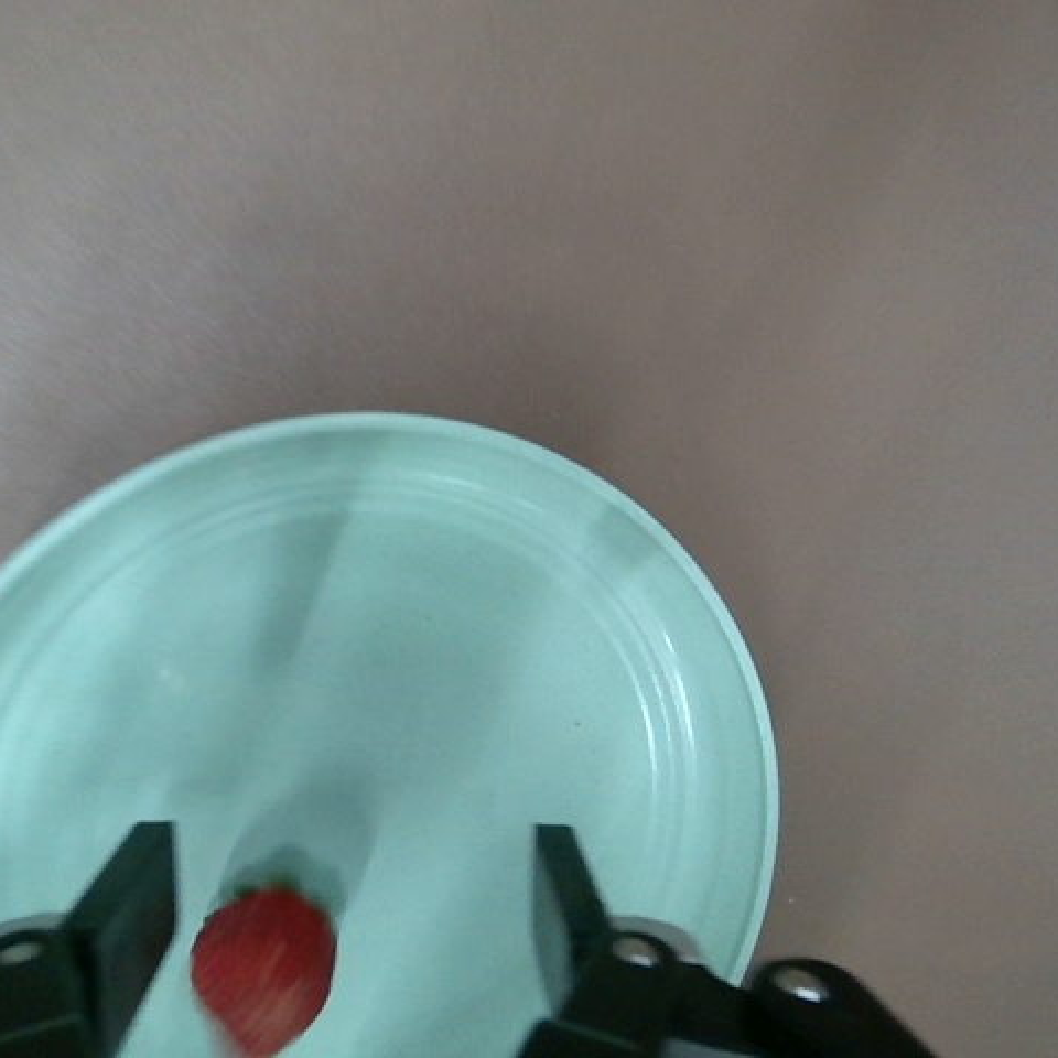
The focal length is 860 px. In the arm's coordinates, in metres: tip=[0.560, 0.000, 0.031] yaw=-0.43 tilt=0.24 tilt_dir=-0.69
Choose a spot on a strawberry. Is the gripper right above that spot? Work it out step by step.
Strawberry: at (265, 948)
Going straight down, the gripper lands at: (329, 788)
Gap right in the picture ≈ -0.018 m
Gap up in the picture ≈ -0.021 m
Picture right, in the arm's axes = (cos(yaw), sin(yaw)) = (cos(-0.43), sin(-0.43)) = (0.909, -0.417)
Picture up, in the arm's axes = (-sin(yaw), cos(yaw)) = (0.417, 0.909)
Move = gap right × picture right + gap up × picture up = -0.018 × (0.909, -0.417) + (-0.021) × (0.417, 0.909) = (-0.025, -0.012) m
Target = tip + move = (0.560, 0.000) + (-0.025, -0.012) = (0.535, -0.012) m
Length of the move = √((-0.025)² + (-0.012)²) = 0.028 m
Lined up (within 0.02 m)? 0.028 ≥ 0.02, so no
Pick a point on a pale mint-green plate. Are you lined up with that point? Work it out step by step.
Pale mint-green plate: at (360, 649)
Going straight down, the gripper lands at: (329, 788)
Gap right in the picture ≈ 0.008 m
Gap up in the picture ≈ 0.032 m
Picture right, in the arm's axes = (cos(yaw), sin(yaw)) = (cos(-0.43), sin(-0.43)) = (0.909, -0.417)
Picture up, in the arm's axes = (-sin(yaw), cos(yaw)) = (0.417, 0.909)
Move = gap right × picture right + gap up × picture up = 0.008 × (0.909, -0.417) + 0.032 × (0.417, 0.909) = (0.021, 0.026) m
Target = tip + move = (0.560, 0.000) + (0.021, 0.026) = (0.581, 0.026) m
Length of the move = √(0.021² + 0.026²) = 0.033 m
Lined up (within 0.02 m)? 0.033 ≥ 0.02, so no
